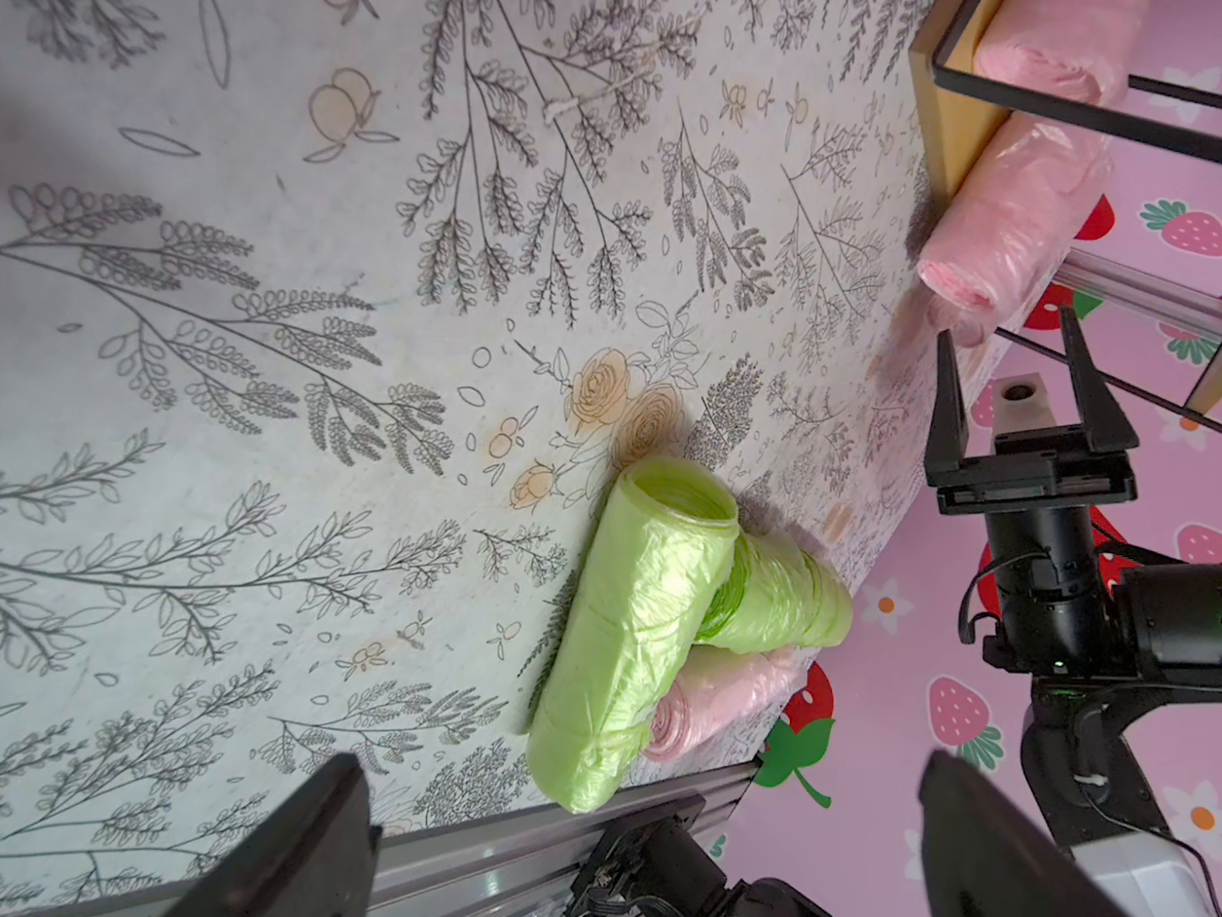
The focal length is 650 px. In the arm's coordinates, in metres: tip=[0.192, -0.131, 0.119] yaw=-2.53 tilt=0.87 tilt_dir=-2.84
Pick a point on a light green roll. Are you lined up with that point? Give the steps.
Light green roll: at (658, 562)
Spot straight below the gripper: (307, 428)
Gap right in the image ≈ 0.080 m
Gap up in the image ≈ -0.094 m
Image right, in the arm's axes = (cos(yaw), sin(yaw)) = (cos(-2.53), sin(-2.53)) = (-0.819, -0.574)
Image up, in the arm's axes = (-sin(yaw), cos(yaw)) = (0.574, -0.819)
Move = gap right × image right + gap up × image up = 0.080 × (-0.819, -0.574) + (-0.094) × (0.574, -0.819) = (-0.119, 0.031) m
Goal = tip + move = (0.192, -0.131) + (-0.119, 0.031) = (0.073, -0.100) m
Length of the move = √((-0.119)² + 0.031²) = 0.123 m
Lined up (within 0.02 m)? 0.123 ≥ 0.02, so no
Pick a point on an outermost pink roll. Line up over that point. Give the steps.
Outermost pink roll: at (1066, 22)
Spot straight below the gripper: (307, 428)
Gap right in the image ≈ 0.319 m
Gap up in the image ≈ 0.035 m
Image right, in the arm's axes = (cos(yaw), sin(yaw)) = (cos(-2.53), sin(-2.53)) = (-0.819, -0.574)
Image up, in the arm's axes = (-sin(yaw), cos(yaw)) = (0.574, -0.819)
Move = gap right × image right + gap up × image up = 0.319 × (-0.819, -0.574) + 0.035 × (0.574, -0.819) = (-0.241, -0.212) m
Goal = tip + move = (0.192, -0.131) + (-0.241, -0.212) = (-0.049, -0.343) m
Length of the move = √((-0.241)² + (-0.212)²) = 0.321 m
Already lined up (within 0.02 m)? 0.321 ≥ 0.02, so no
